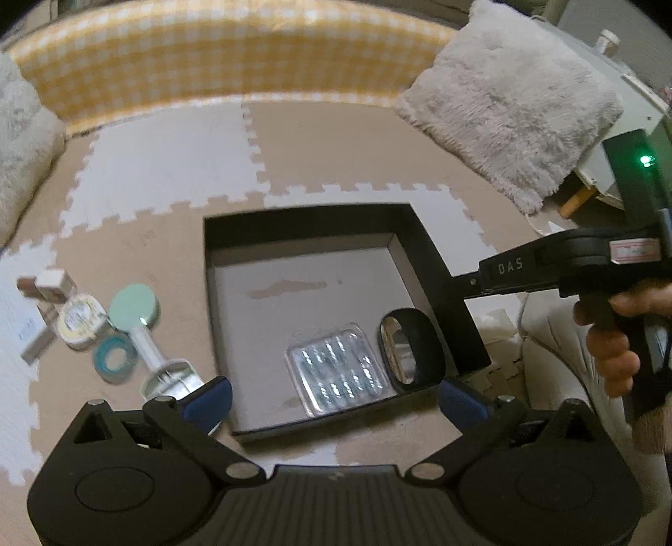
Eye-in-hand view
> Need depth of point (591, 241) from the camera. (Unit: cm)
roughly 10.9 cm
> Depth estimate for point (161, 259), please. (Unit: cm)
roughly 28.4 cm
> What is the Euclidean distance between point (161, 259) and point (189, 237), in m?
roughly 0.040 m
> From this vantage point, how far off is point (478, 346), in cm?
roughly 22.9 cm
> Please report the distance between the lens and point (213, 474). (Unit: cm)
roughly 5.9 cm
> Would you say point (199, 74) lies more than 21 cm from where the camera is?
yes
